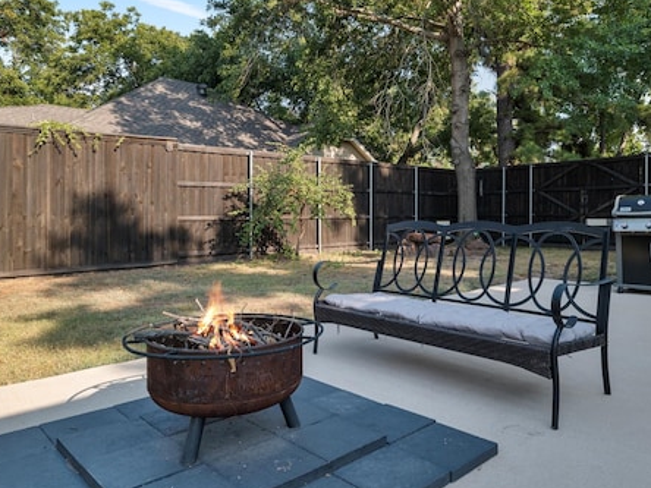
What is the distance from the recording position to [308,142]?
14392mm

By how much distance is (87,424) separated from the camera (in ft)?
8.25

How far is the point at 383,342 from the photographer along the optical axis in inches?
167

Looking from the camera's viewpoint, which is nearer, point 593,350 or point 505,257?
point 593,350

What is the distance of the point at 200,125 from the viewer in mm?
16445

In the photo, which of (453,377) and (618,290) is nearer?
(453,377)

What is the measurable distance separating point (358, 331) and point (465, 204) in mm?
8347

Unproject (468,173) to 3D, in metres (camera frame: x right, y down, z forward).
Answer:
(3.47, -1.70, 12.14)

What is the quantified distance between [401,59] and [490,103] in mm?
8775

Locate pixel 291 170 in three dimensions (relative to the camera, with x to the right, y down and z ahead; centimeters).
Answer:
(-64, -141, 999)

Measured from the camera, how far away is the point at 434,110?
13104 mm

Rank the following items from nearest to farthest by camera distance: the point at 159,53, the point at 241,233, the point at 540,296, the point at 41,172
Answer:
1. the point at 540,296
2. the point at 41,172
3. the point at 241,233
4. the point at 159,53

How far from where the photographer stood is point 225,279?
7.71 metres

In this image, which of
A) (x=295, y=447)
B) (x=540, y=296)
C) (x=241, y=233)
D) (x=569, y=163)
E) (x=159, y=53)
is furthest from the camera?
(x=159, y=53)

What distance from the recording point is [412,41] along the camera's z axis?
500 inches

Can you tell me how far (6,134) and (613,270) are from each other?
9.27 metres

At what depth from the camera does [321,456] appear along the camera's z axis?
81.0 inches

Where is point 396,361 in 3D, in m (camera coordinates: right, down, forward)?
(0.52, 0.84, 3.68)

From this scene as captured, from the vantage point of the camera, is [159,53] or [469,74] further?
[159,53]

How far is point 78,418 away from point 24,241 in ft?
19.9

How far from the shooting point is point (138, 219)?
8808 millimetres

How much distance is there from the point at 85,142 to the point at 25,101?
20.4 metres

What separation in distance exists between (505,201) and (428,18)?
5101 mm
